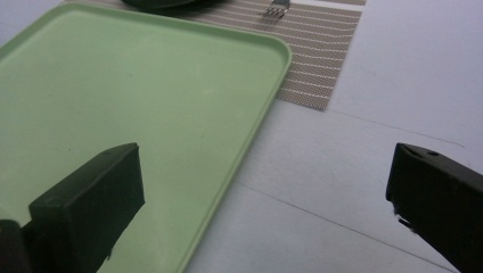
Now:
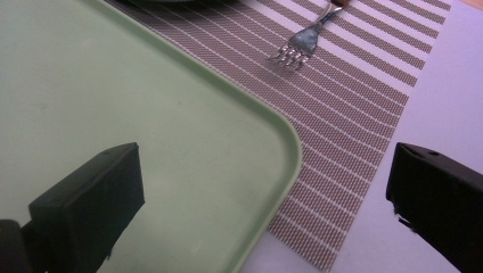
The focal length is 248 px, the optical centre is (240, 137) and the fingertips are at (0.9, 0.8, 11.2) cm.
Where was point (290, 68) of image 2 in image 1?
[276, 18]
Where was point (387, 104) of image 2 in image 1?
[347, 19]
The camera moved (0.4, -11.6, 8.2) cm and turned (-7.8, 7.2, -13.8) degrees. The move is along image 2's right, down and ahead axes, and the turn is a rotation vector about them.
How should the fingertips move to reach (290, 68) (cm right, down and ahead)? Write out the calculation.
Match in image 1: (276, 18)
Lens distortion: small
Without the rotation = (276, 18) rotated by (7.8, -7.2, 13.8) degrees = (279, -14)
Disparity in y = -14 - 68 = -82 px
Pixels from centre = -14 - 137 = -151 px
Depth = (focal length * move down - pixels from centre * move ahead) / disparity = (248 * (-11.6) - (-151) * 8.2) / (-82) = (-2876.8 - (-1238.2)) / (-82) = -1638.6 / (-82) = 20.0 cm
Right of the camera = (x - centre x) * depth / focal length = (290 - 240) * 20.0 / 248 = 4.0 cm
Down from the camera = (y - centre y) * depth / focal length = (68 - 137) * 20.0 / 248 = -5.6 cm
Offset = (right, down, depth) - fingertips = (4.0, -5.6, 20.0) - (0.9, 0.8, 11.2) = (3.1, -6.4, 8.8) cm
Is that point where the fingertips would close? no
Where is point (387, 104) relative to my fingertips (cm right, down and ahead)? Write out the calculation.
Match in image 1: (347, 19)
Lens distortion: small
Without the rotation = (347, 19) rotated by (7.8, -7.2, 13.8) degrees = (347, 9)
Disparity in y = 9 - 104 = -95 px
Pixels from centre = 9 - 137 = -128 px
Depth = (focal length * move down - pixels from centre * move ahead) / disparity = (248 * (-11.6) - (-128) * 8.2) / (-95) = (-2876.8 - (-1049.6)) / (-95) = -1827.2 / (-95) = 19.2 cm
Right of the camera ≈ 11.5 cm
Down from the camera ≈ -2.6 cm
Offset = (right, down, depth) - fingertips = (11.5, -2.6, 19.2) - (0.9, 0.8, 11.2) = (10.6, -3.4, 8.0) cm
Is that point where the fingertips would close? no
